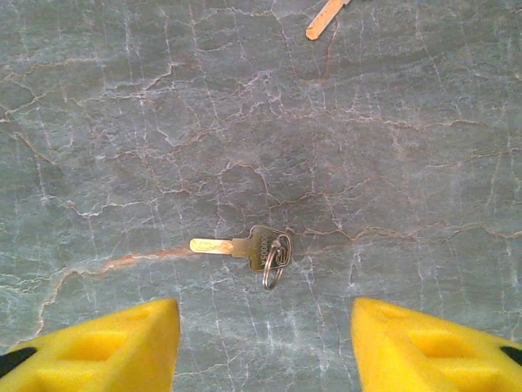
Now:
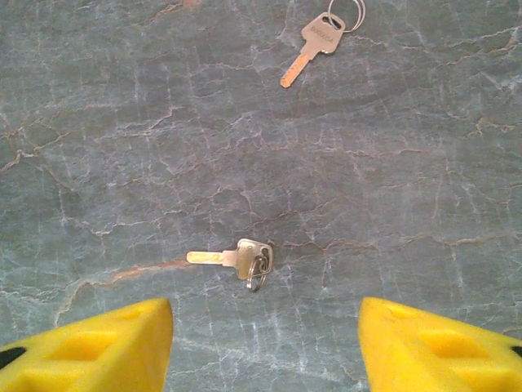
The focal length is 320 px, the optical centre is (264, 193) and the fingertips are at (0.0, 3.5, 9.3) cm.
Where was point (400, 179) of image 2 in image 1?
[450, 157]
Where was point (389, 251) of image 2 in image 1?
[430, 243]
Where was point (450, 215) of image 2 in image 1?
[508, 202]
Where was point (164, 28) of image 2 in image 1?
out of view
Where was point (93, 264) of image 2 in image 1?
[80, 250]
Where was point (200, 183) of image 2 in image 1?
[205, 157]
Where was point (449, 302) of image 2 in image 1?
[498, 304]
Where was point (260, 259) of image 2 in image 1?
[278, 250]
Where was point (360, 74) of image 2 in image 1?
[406, 24]
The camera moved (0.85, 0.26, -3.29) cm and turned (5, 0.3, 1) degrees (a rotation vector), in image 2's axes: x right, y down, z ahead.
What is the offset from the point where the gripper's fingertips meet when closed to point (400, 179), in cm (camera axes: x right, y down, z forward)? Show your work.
Match in image 1: (450, 157)
Lens distortion: small
Without the rotation = (450, 157) rotated by (-5, -0.3, -1) degrees = (446, 182)
Disparity in x = 446 - 400 = 46 px
Pixels from centre = 446 - 264 = 182 px
Depth = (focal length * move right - pixels from centre * move ahead) / disparity = (320 * 0.85 - 182 * (-3.29)) / 46 = (272 - (-598.78)) / 46 = 870.78 / 46 = 18.9 cm
Right of the camera = (x - centre x) * depth / focal length = (400 - 264) * 18.9 / 320 = 8.0 cm
Down from the camera = (y - centre y) * depth / focal length = (179 - 193) * 18.9 / 320 = -0.8 cm
From the fingertips = (right, down, depth) - fingertips = (8.0, -0.8, 18.9) - (0.0, 3.5, 9.3) = (8.0, -4.3, 9.6) cm
Between the fingers? no
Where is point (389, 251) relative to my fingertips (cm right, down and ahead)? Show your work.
Match in image 1: (430, 243)
Lens distortion: small
Without the rotation = (430, 243) rotated by (-5, -0.3, -1) degrees = (432, 269)
Disparity in x = 432 - 389 = 43 px
Pixels from centre = 432 - 264 = 168 px
Depth = (focal length * move right - pixels from centre * move ahead) / disparity = (320 * 0.85 - 168 * (-3.29)) / 43 = (272 - (-552.72)) / 43 = 824.72 / 43 = 19.2 cm
Right of the camera = (x - centre x) * depth / focal length = (389 - 264) * 19.2 / 320 = 7.5 cm
Down from the camera = (y - centre y) * depth / focal length = (251 - 193) * 19.2 / 320 = 3.5 cm
From the fingertips = (right, down, depth) - fingertips = (7.5, 3.5, 19.2) - (0.0, 3.5, 9.3) = (7.5, 0.0, 9.9) cm
Between the fingers? no
